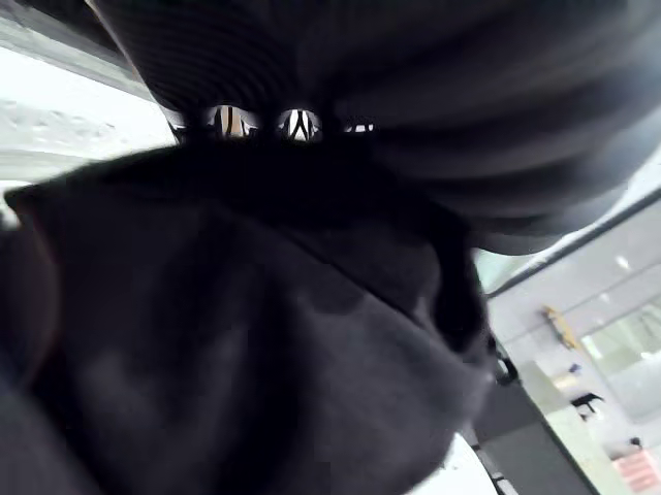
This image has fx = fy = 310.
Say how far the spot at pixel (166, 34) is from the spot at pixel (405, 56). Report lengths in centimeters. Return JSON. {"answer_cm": 5.3}
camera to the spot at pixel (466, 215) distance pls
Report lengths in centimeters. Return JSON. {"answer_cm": 7.7}
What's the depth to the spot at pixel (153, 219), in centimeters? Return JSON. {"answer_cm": 6.8}
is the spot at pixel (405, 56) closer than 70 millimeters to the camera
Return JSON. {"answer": true}
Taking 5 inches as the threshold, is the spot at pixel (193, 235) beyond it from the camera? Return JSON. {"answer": false}
